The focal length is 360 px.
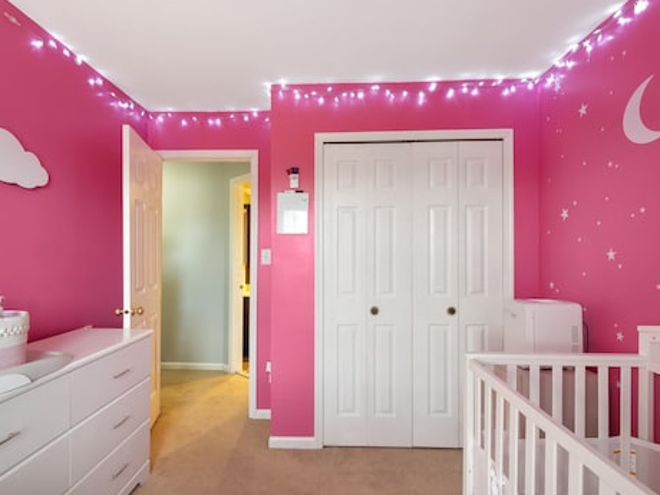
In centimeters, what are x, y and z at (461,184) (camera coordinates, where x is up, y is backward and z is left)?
(41, -235, -85)

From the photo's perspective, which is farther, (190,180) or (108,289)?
(190,180)

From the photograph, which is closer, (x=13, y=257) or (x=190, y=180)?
(x=13, y=257)

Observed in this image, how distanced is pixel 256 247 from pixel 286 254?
471 mm

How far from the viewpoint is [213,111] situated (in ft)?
8.95

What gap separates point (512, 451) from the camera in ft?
3.57

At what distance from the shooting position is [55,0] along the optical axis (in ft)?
4.94

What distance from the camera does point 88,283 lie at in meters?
2.04

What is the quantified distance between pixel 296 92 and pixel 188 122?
3.22 ft

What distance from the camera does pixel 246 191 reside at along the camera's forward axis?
4075mm

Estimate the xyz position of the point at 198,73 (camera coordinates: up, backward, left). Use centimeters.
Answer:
(108, -215, 82)

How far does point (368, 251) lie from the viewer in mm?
2365

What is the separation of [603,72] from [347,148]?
1.36 metres

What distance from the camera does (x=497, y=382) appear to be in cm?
122

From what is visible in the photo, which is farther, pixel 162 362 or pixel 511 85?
pixel 162 362

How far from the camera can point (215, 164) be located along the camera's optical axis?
3688 mm

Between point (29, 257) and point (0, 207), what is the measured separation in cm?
26

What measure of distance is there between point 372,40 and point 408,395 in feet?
6.97

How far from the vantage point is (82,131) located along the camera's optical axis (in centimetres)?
200

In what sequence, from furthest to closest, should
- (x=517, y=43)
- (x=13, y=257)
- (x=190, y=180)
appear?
1. (x=190, y=180)
2. (x=517, y=43)
3. (x=13, y=257)

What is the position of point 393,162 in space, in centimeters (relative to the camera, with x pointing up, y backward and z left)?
(56, -236, -41)

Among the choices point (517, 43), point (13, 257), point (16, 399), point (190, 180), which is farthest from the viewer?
point (190, 180)

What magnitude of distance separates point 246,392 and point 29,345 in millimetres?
1944
